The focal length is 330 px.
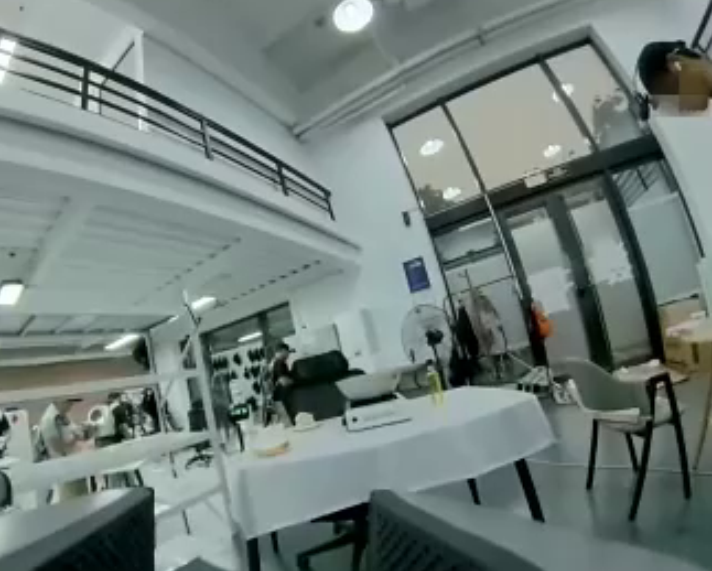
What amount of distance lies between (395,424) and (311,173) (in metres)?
4.98

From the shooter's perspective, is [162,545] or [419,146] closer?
[162,545]

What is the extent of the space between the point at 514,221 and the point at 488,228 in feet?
1.20

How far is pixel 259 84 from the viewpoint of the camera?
14.797ft

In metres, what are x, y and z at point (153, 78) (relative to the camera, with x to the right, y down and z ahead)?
(-1.960, -2.288, 2.835)

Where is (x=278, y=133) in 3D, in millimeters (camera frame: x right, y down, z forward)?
(-1096, -2397, 4952)

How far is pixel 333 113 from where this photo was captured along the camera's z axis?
16.886 ft

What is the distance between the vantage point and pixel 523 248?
4.59 metres

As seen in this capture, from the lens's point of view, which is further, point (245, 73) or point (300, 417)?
point (245, 73)

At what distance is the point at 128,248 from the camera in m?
2.86

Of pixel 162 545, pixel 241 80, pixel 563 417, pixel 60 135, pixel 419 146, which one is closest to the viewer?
pixel 60 135

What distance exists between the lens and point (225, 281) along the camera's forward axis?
482.7 cm

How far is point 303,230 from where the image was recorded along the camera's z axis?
3.75 m

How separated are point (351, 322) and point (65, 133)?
154.32 inches

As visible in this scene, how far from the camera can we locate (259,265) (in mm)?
4691

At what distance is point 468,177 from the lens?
4.96 m

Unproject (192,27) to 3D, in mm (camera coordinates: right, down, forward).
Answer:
(-1826, -3412, 3444)

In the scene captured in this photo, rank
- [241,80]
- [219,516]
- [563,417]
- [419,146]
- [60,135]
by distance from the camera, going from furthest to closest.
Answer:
1. [419,146]
2. [241,80]
3. [563,417]
4. [219,516]
5. [60,135]

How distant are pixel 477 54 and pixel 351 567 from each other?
603.2 centimetres

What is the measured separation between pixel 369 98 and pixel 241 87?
1926 mm

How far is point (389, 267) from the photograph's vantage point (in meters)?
4.95

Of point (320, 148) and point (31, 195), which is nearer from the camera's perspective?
point (31, 195)

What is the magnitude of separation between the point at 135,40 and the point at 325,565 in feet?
15.98
